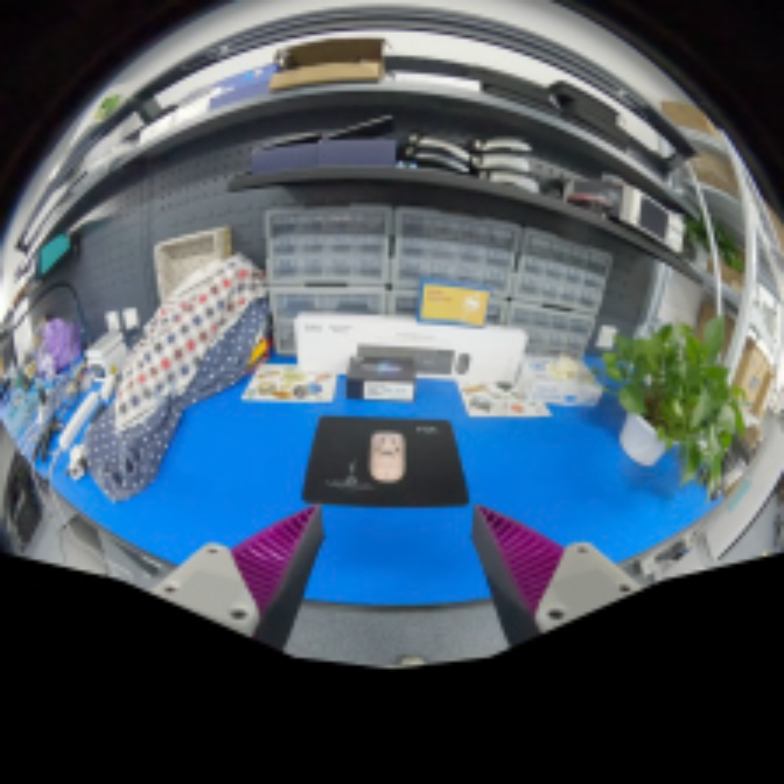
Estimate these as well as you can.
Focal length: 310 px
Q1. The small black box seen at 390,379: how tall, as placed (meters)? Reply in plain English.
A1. It stands 0.057 m high.

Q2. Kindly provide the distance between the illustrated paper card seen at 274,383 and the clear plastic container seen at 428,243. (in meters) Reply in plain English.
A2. Around 0.476 m, point to point.

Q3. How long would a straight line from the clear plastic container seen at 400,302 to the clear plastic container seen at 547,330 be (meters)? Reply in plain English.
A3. Roughly 0.402 m.

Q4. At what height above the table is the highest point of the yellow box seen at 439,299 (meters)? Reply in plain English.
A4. It reaches 0.238 m.

